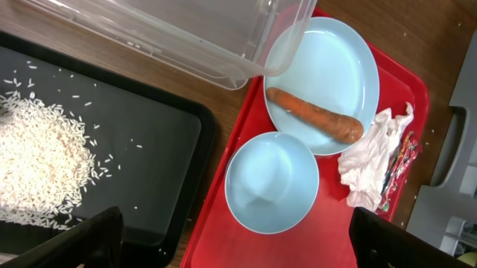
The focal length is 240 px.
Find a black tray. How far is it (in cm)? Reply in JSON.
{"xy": [141, 114], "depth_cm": 27.5}
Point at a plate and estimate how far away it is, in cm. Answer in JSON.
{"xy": [330, 77], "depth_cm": 34.6}
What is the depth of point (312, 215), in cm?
35.2
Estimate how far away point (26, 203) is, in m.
0.244
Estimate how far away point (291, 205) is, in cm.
30.9
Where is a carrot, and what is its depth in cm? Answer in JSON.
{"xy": [340, 126], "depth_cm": 31.6}
